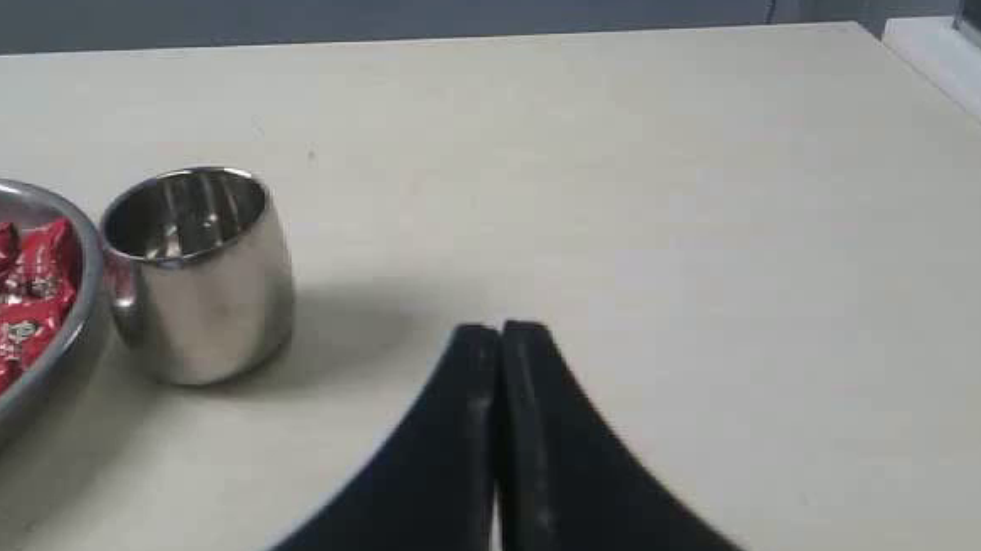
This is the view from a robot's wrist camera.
the cup at (198,272) distance from fingertips (centimetres)	23.6
